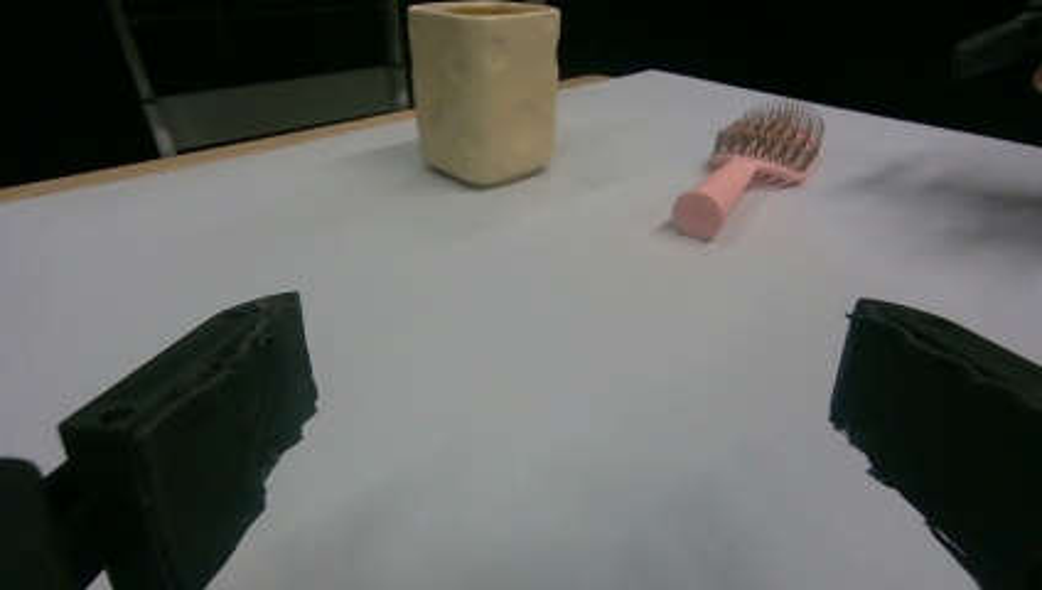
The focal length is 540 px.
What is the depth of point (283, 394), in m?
0.079
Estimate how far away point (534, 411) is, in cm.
20.3
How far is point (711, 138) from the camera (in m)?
0.486
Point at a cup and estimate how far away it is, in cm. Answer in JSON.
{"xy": [482, 43], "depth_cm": 31.9}
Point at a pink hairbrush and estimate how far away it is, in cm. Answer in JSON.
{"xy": [767, 143], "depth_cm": 38.7}
